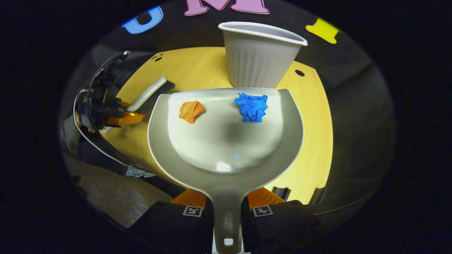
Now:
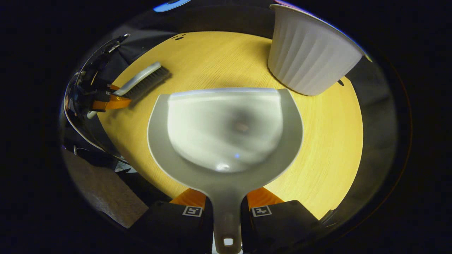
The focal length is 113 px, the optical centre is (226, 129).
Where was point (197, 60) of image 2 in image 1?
[179, 80]
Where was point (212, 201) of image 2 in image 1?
on the gripper
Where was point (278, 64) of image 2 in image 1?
[236, 77]
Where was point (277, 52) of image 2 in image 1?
[232, 68]
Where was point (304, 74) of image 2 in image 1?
[251, 81]
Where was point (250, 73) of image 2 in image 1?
[218, 86]
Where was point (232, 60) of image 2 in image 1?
[204, 77]
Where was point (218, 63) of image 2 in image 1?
[194, 81]
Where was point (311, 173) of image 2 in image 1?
hidden
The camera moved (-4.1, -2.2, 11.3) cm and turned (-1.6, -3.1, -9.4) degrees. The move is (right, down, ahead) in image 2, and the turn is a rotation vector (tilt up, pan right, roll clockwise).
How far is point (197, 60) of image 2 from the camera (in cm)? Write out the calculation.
Same point in image 1: (179, 80)
Lens distortion: too large to triangulate
Estimated depth: about 28.0 cm
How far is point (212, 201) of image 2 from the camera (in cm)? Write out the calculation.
Same point in image 1: it moves with the camera, so can't triangulate
Estimated depth: about 8.5 cm
